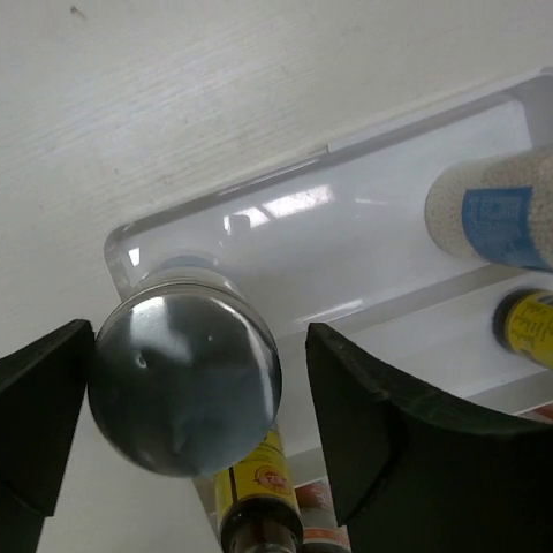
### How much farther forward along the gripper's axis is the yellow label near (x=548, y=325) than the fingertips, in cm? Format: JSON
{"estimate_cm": 5.5}

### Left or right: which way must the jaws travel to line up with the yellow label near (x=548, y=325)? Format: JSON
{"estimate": "right"}

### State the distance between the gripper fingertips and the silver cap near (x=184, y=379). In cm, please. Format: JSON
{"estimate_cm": 2.6}

